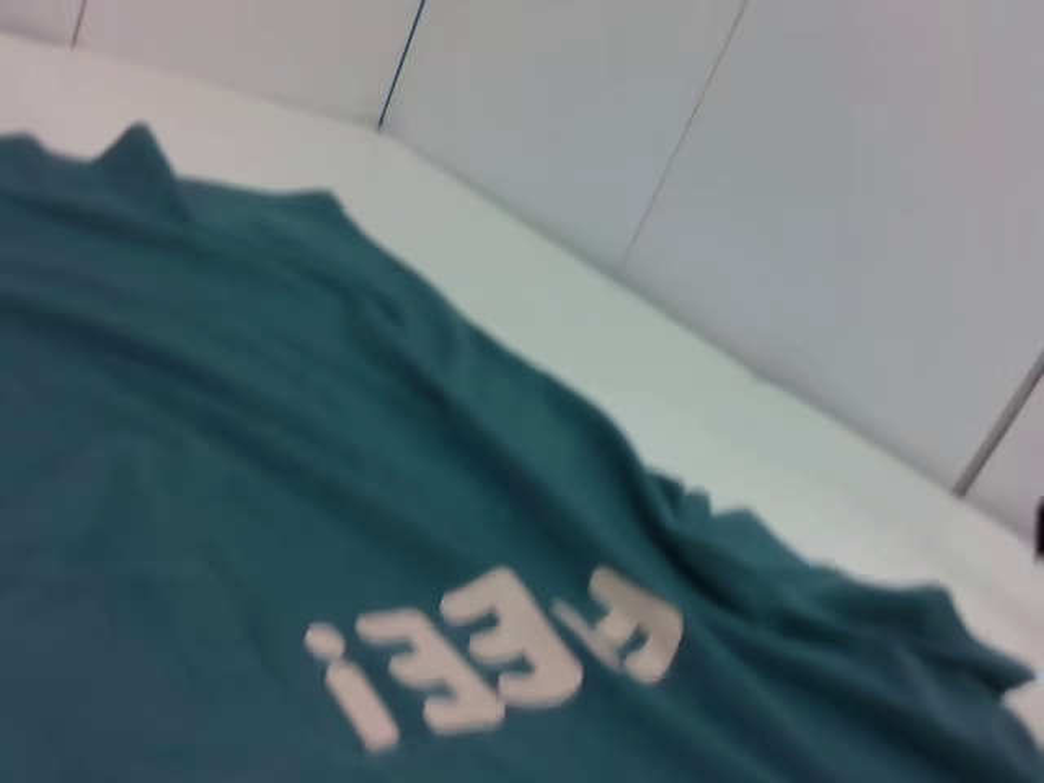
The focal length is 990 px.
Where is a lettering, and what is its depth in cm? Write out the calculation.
Location: (498, 654)
Edges: (471, 582), (556, 704)
Size in the image = √((556 - 471)² + (704 - 582)²) = 149 px
Real size ≈ 5.6 cm
Distance = focal length · real size / size in the image = 990 · 5.6 / 149 = 37.2 cm
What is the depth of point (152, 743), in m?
0.25
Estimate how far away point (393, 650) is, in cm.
32.7
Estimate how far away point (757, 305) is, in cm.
93.0
